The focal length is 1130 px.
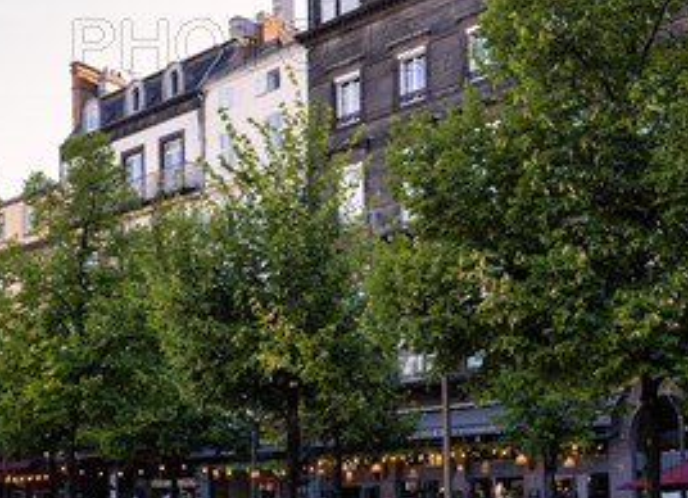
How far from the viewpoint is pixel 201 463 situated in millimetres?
38247

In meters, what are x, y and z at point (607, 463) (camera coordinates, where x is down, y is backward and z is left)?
(5.60, -29.31, -6.88)

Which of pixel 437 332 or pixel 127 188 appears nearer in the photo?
pixel 437 332

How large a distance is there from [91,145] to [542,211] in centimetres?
1686

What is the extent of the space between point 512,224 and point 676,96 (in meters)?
2.36

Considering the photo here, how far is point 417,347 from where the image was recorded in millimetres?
14107

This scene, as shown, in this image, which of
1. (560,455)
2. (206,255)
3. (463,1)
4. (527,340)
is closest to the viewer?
(527,340)

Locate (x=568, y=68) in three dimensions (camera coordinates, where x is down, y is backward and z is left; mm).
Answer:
(-2198, -14246, -2753)

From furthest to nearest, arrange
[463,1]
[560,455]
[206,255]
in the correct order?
[463,1]
[560,455]
[206,255]

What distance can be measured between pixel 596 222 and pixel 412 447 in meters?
17.8

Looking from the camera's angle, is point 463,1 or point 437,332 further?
point 463,1

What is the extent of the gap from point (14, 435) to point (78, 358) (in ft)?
38.0

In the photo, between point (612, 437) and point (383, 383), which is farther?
point (612, 437)

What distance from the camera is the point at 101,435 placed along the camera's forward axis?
102 feet

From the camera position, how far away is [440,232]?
14210mm

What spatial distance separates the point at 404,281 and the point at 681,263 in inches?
130

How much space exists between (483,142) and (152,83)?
33.5 metres

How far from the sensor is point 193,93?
42.1 meters

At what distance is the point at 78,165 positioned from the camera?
2720 cm

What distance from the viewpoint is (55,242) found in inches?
1052

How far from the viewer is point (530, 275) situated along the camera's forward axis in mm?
13303

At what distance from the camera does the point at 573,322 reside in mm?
12961

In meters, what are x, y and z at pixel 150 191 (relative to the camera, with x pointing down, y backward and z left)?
(-2.15, -43.12, 7.33)
